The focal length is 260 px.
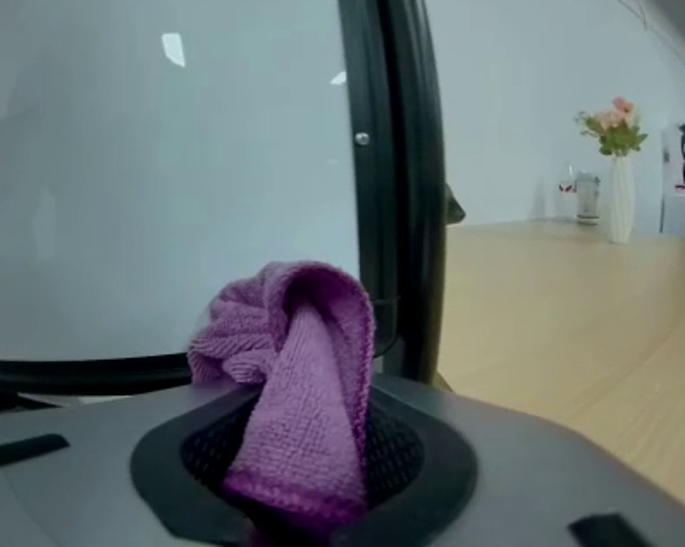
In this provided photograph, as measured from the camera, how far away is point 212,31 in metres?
0.068

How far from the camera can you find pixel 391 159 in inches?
4.03

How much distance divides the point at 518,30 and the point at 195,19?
1.413 metres

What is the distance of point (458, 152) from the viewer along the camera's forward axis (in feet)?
2.536

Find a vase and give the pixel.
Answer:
(620,215)

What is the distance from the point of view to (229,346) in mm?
90

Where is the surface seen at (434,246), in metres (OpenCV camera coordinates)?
(0.040, -0.011, 0.109)

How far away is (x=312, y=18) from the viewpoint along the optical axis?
0.252ft

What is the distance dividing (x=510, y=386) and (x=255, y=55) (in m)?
0.282

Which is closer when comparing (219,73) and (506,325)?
(219,73)

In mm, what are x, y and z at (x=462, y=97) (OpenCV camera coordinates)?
(434, -599, 751)

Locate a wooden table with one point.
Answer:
[629,312]

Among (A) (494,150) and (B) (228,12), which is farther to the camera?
(A) (494,150)

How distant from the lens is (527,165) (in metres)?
0.822

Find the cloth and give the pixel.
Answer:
(295, 396)

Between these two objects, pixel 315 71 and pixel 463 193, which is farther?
pixel 463 193

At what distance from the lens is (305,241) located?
104 millimetres

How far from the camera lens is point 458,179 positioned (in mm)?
791

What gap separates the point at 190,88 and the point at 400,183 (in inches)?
3.69

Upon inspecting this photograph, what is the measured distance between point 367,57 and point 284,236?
3.29 inches
